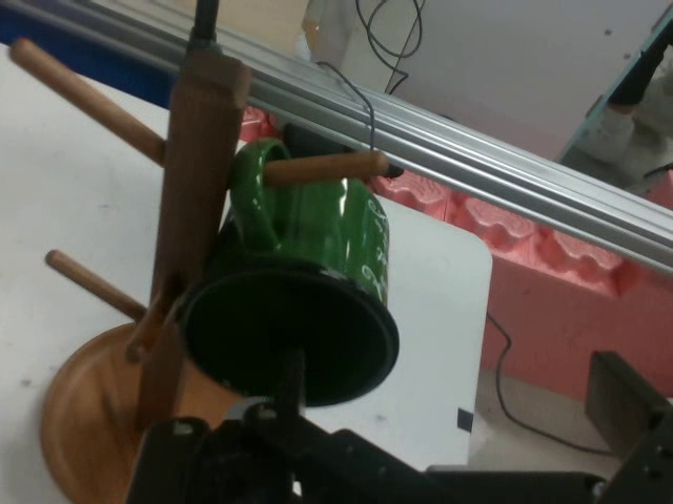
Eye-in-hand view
For the point at (621, 97) and the point at (460, 158), whose distance to the camera is larger?
Answer:
point at (621, 97)
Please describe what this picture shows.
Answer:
A green mug with a dark inside hangs from a wooden peg stand on a white surface, with a metal rail and pink bumpy material behind it.
Work out how far the green mug at (304, 305) is from the camera's viewpoint. Measure in centimeters.
Answer:
28.0
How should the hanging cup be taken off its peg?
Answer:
Slide its handle gently off the peg's end
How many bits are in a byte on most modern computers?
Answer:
Eight
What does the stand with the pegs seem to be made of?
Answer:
Wood
Measure how far the point at (621, 97) and the green mug at (304, 305) are from each other. Measure in centimeters.
Answer:
157.1
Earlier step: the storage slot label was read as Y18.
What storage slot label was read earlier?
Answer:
Y18
